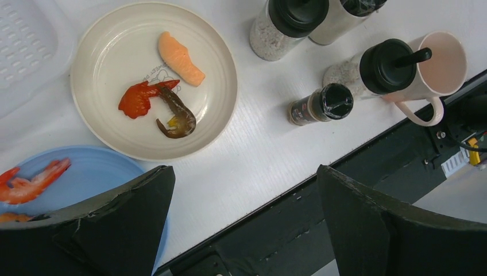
In which direction and by how much should the end effector translate sideways to align with the orange shrimp at (26, 190)? Measure in centimetres. Round it. Tell me briefly. Answer: Close to 25 centimetres to the left.
In order to align with the cream plate at (119, 60), should the arm translate left or right? Tell me briefly. Answer: From what I can see, left.
In the direction the gripper is pointing, how far off is the orange shrimp at (26, 190)? Measure in centimetres. Round it. Tell me briefly. Answer: 5 centimetres ahead.
The smooth blue plate at (102, 169) left of the gripper? Write 1 for yes and 0 for no. Answer: 1
Along the direction of approach, how far does the smooth blue plate at (102, 169) lie ahead of the tips? Measure in centimetres. Round it. Tell me briefly. Answer: 9 centimetres in the pointing direction.
how far forward along the approach axis is the cream plate at (119, 60) relative to the finger tips
Measure in centimetres. Round it. Tell me briefly. Answer: Close to 20 centimetres.
